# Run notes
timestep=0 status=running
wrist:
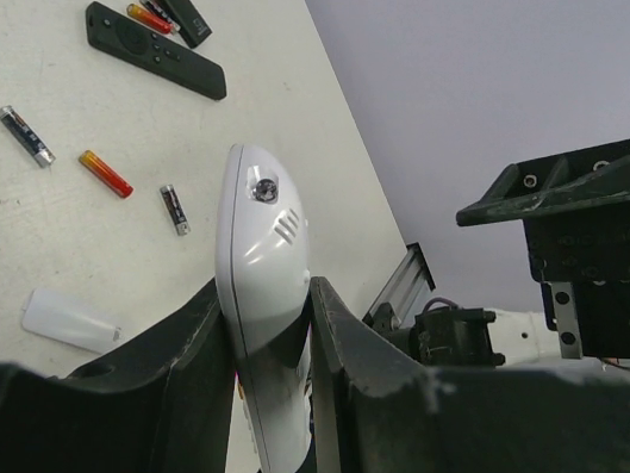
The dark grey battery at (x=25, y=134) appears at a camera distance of 286 mm.
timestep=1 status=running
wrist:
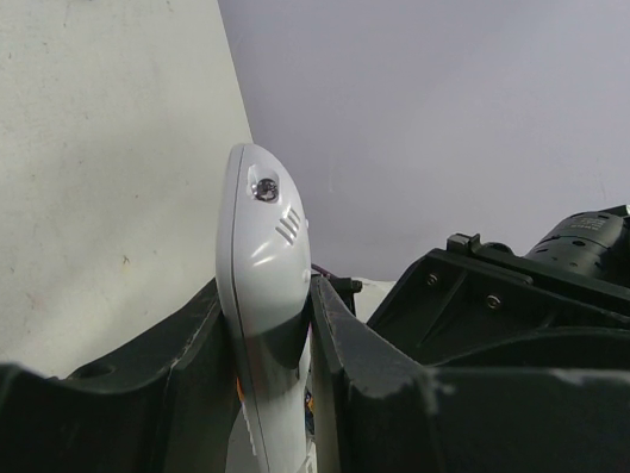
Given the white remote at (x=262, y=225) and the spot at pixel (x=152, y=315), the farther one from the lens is the spot at pixel (x=152, y=315).
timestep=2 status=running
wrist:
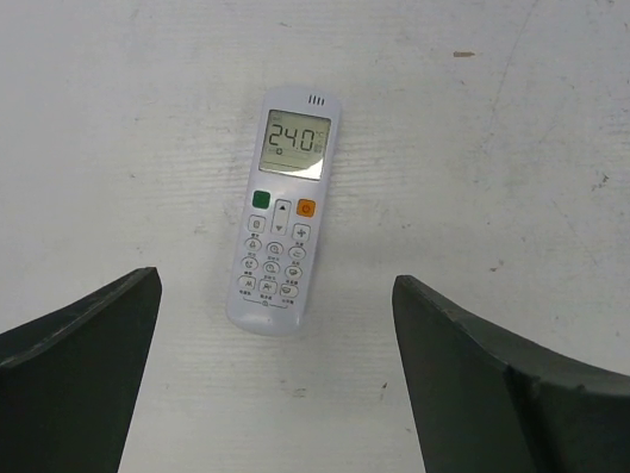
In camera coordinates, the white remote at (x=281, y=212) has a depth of 268 mm.
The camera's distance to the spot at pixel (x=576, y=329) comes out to 293 mm.
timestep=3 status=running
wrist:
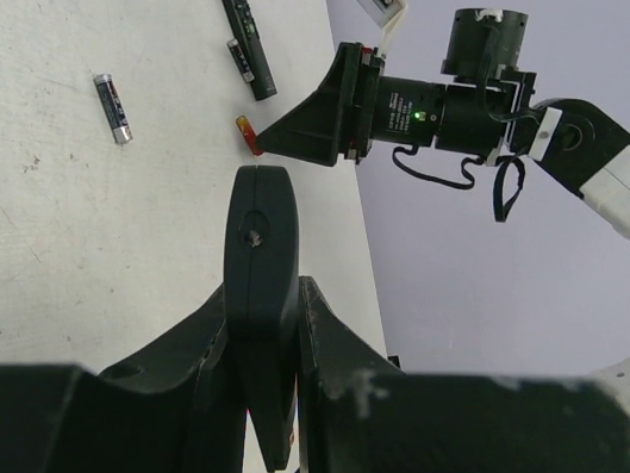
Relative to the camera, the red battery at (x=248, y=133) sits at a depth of 450 mm.
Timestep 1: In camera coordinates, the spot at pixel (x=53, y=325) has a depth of 288 mm.
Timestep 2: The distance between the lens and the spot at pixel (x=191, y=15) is 287 mm.
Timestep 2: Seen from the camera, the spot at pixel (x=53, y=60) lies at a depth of 289 mm.
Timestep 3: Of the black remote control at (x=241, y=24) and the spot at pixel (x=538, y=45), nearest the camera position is the black remote control at (x=241, y=24).
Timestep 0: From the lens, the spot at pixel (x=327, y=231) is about 602 mm away.
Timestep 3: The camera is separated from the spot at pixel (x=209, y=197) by 380 mm.
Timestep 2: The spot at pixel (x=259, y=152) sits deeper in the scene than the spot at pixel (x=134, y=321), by 142 mm.
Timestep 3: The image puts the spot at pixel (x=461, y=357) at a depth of 787 mm.
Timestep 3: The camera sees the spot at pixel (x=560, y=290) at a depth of 730 mm.
